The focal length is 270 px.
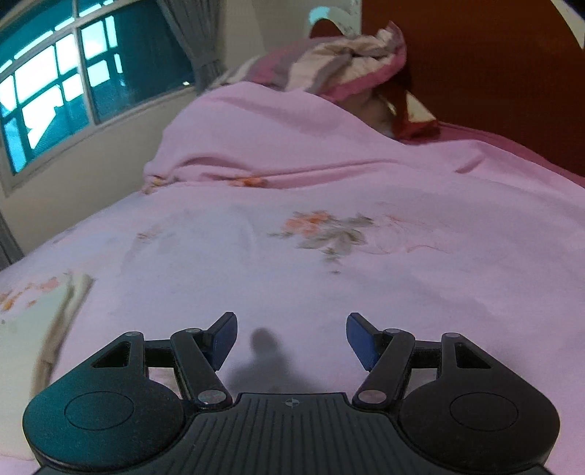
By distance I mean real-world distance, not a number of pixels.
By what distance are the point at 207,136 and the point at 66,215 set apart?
1.597 meters

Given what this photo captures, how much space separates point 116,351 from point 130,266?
283mm

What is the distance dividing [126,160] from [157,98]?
43.3 centimetres

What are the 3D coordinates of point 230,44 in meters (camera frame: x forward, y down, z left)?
(1.327, -1.311, 0.387)

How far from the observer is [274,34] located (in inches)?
46.59

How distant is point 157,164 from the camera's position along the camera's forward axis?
61.3 cm

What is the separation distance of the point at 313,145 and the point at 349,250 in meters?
0.253

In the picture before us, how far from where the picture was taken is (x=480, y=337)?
135mm

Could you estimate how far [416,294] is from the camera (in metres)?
0.182

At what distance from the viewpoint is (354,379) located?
0.455 feet

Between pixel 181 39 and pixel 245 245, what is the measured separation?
1636mm

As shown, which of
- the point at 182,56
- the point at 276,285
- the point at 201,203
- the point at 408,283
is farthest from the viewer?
the point at 182,56

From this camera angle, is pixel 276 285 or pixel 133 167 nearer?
pixel 276 285

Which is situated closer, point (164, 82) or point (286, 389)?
point (286, 389)

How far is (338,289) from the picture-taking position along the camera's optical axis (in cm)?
20.6

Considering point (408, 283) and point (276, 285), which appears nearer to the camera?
point (408, 283)

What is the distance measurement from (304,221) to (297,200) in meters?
0.067

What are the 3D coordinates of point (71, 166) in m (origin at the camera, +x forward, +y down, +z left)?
(1.266, -0.551, 1.414)

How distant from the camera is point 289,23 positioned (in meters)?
0.997

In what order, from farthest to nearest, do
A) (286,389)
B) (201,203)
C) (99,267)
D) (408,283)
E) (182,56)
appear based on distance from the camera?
(182,56)
(201,203)
(99,267)
(408,283)
(286,389)

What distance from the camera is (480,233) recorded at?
220 mm

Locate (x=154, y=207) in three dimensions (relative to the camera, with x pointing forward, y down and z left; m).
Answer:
(0.477, -0.088, 0.266)

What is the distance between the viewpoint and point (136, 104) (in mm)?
1346
